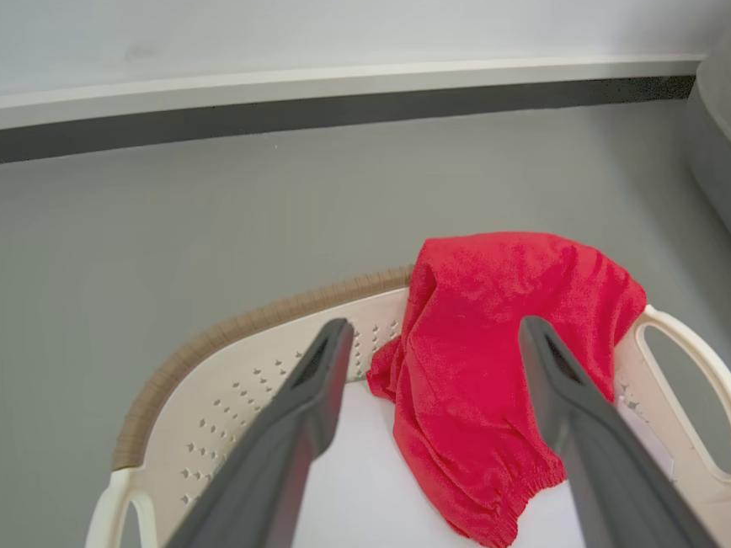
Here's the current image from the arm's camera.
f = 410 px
Question: So how far is the surface at (290, 57) from the surface at (353, 169) in mm?
Answer: Just about 124 millimetres.

Question: With the surface at (562, 513) as zero, what's the depth of the surface at (166, 130) in mm?
Answer: Roughly 206 millimetres.

Question: How far from the camera would you say the skirting board at (308, 114) is in mm?
Answer: 487 millimetres, roughly.

Question: Work out how far the surface at (306, 213) is from the camera's viewpoint. (in mm)
Answer: 444 millimetres, roughly.

Question: Which lies at the greater depth: the surface at (2, 527) or the surface at (290, 57)?
Answer: The farther one is the surface at (290, 57).

Question: what depth is the surface at (71, 329) at
(in mm)
Answer: Approximately 373 millimetres.

Question: Say the depth of the surface at (353, 169). (in mm)
Answer: I'd say 479 millimetres.

Question: Give the 3D distance separating the surface at (306, 213) and the skirting board at (308, 114). (in mm)
Answer: Just about 125 millimetres.

